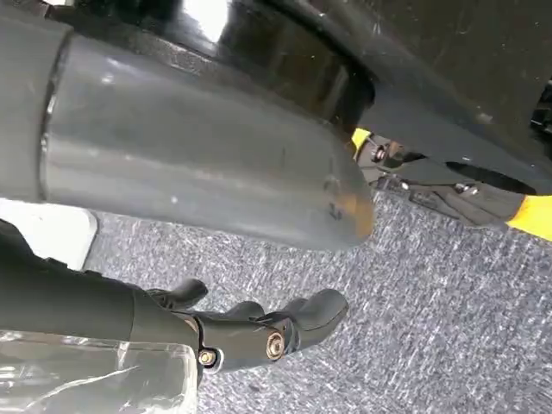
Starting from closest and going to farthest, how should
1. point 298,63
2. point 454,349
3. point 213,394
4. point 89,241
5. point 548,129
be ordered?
point 298,63 < point 548,129 < point 454,349 < point 213,394 < point 89,241

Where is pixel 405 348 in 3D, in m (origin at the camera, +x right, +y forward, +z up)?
(0.200, 0.591, -0.219)

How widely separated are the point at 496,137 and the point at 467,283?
47.5 cm

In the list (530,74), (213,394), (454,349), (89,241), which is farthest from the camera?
(89,241)

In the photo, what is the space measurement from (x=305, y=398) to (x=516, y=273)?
393mm

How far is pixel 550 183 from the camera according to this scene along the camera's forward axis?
0.608 feet

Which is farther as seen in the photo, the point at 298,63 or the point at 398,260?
the point at 398,260

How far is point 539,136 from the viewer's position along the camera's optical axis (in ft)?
0.657

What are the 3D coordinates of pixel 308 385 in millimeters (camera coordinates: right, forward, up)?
(56, 664, -317)

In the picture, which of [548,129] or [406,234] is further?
[406,234]

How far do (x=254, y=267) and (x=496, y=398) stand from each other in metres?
0.432

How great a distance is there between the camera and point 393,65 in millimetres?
111

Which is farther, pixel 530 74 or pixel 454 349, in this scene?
pixel 454 349

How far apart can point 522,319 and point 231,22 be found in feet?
1.904

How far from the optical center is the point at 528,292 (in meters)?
0.520

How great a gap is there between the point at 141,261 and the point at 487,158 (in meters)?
0.872

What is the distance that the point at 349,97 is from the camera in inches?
4.68

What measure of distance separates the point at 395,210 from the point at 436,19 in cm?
53.4

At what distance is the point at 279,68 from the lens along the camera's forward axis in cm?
10.0

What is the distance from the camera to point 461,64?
0.398ft

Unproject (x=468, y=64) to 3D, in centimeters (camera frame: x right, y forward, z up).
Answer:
(6.1, 12.3, 4.5)

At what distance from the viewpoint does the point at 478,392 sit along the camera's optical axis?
53.4 cm

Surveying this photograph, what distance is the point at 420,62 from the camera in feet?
0.370
